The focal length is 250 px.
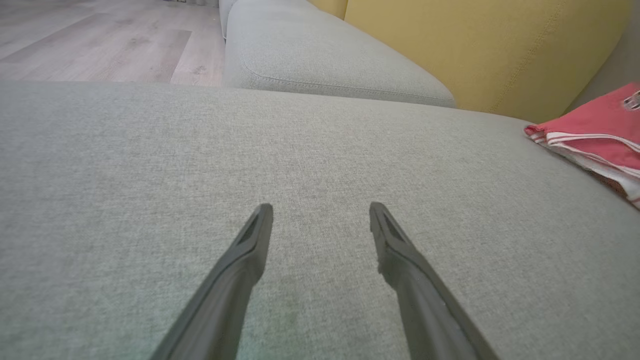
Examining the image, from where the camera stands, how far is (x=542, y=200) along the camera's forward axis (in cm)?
21.1

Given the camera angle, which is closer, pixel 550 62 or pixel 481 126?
pixel 481 126

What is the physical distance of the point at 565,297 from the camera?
0.461 feet

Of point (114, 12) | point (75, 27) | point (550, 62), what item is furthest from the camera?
point (114, 12)

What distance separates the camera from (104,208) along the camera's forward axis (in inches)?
4.79

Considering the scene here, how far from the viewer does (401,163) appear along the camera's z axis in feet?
0.67

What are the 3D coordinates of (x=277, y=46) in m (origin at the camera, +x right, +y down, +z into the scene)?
(-0.094, -0.317, 0.530)

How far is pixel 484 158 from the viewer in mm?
249

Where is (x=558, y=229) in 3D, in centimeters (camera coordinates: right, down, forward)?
(18.8, 3.0, 18.6)

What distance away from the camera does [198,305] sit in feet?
0.20

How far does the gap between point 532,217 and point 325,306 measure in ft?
0.61

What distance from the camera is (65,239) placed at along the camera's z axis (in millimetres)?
106

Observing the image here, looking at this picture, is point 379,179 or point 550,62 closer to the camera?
point 379,179

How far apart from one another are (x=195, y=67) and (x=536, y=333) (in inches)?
61.17

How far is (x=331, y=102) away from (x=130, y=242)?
252mm

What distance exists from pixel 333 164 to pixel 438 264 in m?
0.10

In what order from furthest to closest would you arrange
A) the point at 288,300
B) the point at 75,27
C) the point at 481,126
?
the point at 75,27 > the point at 481,126 > the point at 288,300

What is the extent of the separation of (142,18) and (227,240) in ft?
8.33

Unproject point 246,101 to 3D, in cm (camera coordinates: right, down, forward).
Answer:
(-7.7, -9.4, 25.4)

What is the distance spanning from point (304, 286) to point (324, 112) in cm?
19.8

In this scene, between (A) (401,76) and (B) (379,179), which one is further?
(A) (401,76)

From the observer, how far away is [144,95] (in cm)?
22.6

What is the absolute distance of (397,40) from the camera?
0.92 metres
